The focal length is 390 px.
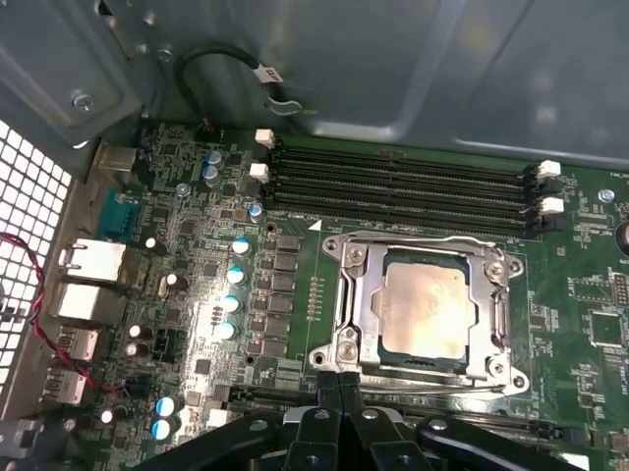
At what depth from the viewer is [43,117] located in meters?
0.144

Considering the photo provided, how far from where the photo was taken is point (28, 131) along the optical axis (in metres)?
0.141

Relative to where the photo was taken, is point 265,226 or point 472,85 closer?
point 472,85

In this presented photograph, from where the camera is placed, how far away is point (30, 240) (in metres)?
0.149

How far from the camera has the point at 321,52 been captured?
165mm

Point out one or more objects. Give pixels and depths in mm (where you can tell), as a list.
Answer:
- green motherboard (197, 294): 191 mm
- large square window (426, 310)

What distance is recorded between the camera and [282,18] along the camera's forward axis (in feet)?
0.495

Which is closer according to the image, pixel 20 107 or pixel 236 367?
pixel 20 107

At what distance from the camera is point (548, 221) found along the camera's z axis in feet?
0.616

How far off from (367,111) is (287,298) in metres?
0.104

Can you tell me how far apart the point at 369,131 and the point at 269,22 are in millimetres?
84

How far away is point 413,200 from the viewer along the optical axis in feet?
0.672

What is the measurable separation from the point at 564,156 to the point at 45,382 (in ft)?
0.908

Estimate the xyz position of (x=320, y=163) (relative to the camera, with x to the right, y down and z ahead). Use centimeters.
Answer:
(0.5, -4.2, 21.2)

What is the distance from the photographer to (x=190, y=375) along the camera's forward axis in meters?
0.180

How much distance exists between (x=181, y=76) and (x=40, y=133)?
0.062 meters

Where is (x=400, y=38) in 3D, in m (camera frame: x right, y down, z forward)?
(0.035, -0.080, 0.153)

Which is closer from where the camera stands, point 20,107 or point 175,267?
point 20,107
